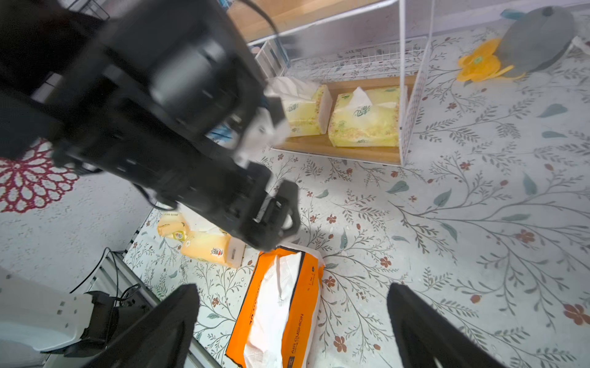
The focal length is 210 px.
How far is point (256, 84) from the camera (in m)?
0.131
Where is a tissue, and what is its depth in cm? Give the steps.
Position in the image: (365, 115)
Edge pixels: (331, 116), (398, 116)
Size in pixels = 398 - 331 = 67 px
Physical size ≈ 11.7 cm
Depth = focal length × physical size / size in pixels = 210 × 11.7 / 67 = 36.7 cm
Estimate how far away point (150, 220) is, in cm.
62.6
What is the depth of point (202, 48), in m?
0.112
